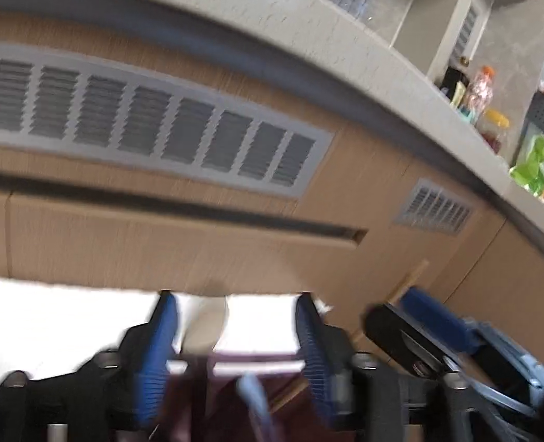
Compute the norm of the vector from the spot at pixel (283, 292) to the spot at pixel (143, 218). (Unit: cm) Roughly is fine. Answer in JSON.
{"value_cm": 24}
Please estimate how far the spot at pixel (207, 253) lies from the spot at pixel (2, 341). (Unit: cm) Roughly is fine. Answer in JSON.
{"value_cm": 23}
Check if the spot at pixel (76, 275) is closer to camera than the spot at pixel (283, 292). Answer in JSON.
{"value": true}
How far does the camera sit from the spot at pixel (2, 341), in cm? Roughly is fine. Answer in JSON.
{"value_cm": 19}
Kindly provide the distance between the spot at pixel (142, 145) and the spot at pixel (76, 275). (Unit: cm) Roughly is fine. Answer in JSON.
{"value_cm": 16}
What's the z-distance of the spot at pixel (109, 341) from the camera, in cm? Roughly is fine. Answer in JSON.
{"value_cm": 26}
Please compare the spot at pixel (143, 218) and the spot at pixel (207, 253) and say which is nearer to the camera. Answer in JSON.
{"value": "spot at pixel (143, 218)"}
